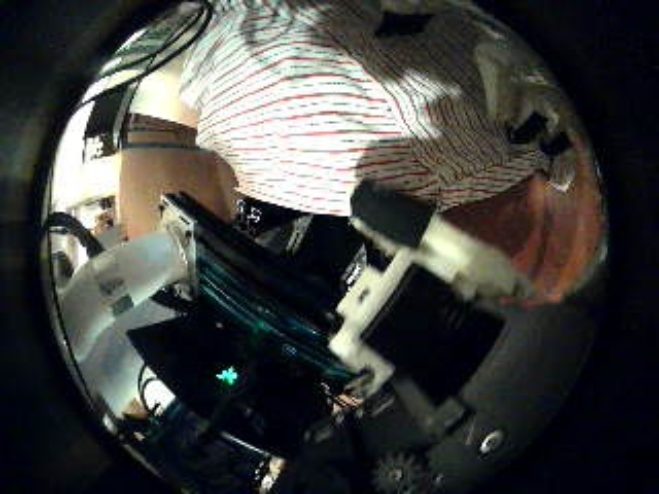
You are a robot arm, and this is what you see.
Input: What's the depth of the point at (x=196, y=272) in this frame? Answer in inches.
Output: About 8.5 in.
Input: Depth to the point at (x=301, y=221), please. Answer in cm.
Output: 54.8 cm from the camera.
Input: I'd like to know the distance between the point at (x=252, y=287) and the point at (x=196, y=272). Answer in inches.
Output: Roughly 4.9 in.
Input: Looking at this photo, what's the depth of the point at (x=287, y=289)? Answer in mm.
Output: About 179 mm.
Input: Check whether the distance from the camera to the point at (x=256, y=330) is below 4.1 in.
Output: Nope.
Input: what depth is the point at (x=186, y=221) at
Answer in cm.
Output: It's about 18.5 cm away.
